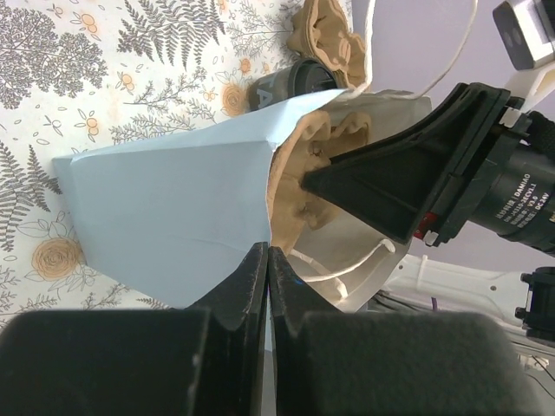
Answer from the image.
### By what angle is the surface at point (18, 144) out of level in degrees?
0

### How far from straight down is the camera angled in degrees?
51

